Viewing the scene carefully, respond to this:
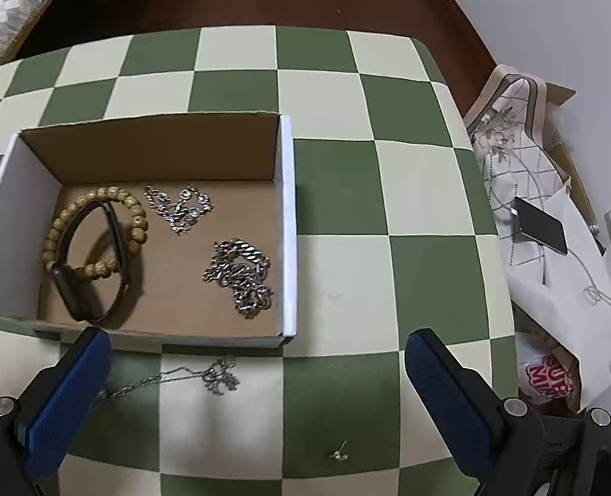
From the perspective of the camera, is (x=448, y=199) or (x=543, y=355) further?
(x=543, y=355)

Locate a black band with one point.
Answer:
(71, 291)

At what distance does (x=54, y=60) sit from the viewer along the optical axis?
0.901ft

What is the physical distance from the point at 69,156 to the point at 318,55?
24.1cm

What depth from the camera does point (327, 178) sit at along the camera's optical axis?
0.259 metres

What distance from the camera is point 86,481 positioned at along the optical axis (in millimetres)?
164

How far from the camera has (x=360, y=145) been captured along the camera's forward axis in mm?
272

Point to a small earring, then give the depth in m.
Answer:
(339,455), 0.194 m

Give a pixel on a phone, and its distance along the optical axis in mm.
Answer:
(541, 226), 563 mm

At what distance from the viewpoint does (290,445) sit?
0.639 ft

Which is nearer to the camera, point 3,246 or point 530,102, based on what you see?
point 3,246

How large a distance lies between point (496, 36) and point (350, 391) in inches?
46.19

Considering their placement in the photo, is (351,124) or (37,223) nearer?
(37,223)

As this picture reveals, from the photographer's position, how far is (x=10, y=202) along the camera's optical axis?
0.537 ft

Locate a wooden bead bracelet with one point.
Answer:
[137,219]

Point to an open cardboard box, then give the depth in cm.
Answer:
[287, 207], 16.7 cm

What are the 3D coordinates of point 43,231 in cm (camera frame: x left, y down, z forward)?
(18.8, -1.0, 20.5)

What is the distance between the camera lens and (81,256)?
21.4 centimetres

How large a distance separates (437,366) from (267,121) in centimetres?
15.6

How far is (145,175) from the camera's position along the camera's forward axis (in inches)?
9.06

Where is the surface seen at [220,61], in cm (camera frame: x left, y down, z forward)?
(7.5, -17.3, 28.9)

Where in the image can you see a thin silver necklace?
(203, 377)

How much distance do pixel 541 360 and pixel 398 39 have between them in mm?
583
